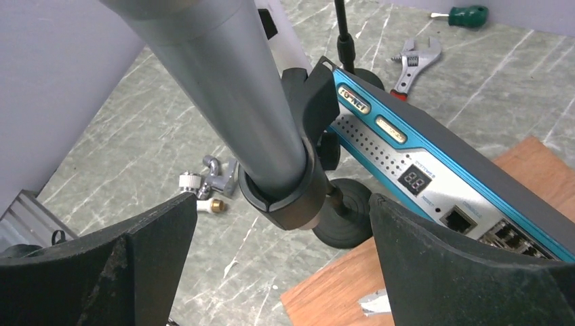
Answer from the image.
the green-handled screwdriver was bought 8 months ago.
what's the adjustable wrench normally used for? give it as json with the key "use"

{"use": "gripping and turning nuts and bolts"}

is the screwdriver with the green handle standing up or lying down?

lying down

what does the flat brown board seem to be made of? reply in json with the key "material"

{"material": "wood"}

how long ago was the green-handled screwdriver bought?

it was bought 8 months ago.

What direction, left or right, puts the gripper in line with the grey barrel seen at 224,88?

left

